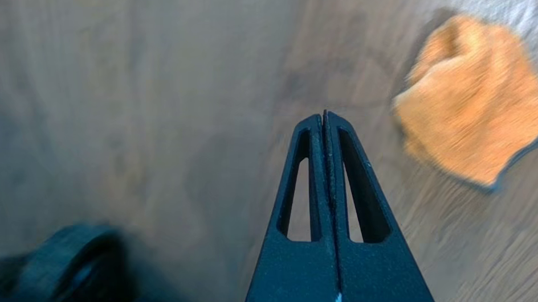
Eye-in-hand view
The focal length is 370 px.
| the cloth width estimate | 0.131 meters |
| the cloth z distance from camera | 0.297 meters |
